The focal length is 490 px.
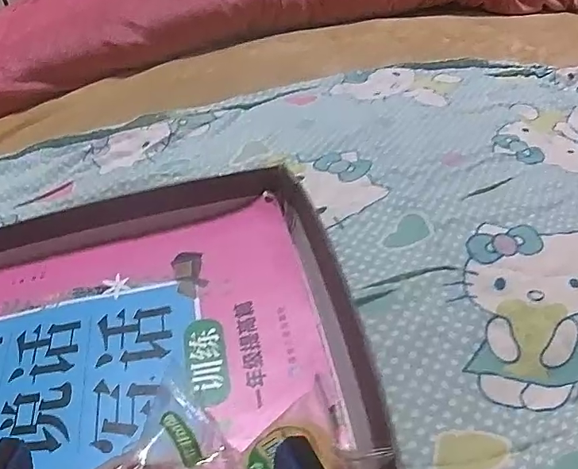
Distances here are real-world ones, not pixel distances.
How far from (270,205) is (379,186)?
0.075 metres

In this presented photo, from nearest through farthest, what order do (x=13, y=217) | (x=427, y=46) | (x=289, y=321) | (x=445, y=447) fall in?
(x=445, y=447) → (x=289, y=321) → (x=13, y=217) → (x=427, y=46)

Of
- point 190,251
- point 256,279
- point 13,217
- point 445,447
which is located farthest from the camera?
point 13,217

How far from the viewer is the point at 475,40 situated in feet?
1.825

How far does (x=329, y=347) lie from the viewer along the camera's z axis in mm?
219

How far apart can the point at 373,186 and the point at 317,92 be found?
15.6 centimetres

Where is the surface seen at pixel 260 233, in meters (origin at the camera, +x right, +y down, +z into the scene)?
(-0.016, 0.000, 0.282)

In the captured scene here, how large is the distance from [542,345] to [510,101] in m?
0.269

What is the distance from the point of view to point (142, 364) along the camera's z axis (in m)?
0.220

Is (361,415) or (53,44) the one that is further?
(53,44)

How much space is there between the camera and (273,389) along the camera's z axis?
0.206m

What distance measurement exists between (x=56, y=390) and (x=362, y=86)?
0.362 meters

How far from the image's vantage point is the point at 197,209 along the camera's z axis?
29.9 centimetres

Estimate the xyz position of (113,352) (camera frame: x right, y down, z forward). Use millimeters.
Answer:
(-86, 59, 226)

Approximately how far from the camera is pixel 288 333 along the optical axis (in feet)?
0.750

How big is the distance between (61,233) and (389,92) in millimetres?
301

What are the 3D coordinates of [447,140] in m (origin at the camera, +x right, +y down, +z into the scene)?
(0.121, -0.073, 0.350)

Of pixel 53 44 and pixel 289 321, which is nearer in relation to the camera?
pixel 289 321

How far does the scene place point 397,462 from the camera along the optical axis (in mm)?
146

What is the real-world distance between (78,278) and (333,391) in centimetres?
16.8

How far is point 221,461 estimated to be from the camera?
15.0cm

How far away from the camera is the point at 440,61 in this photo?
1.537 feet

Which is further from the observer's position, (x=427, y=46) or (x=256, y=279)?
(x=427, y=46)
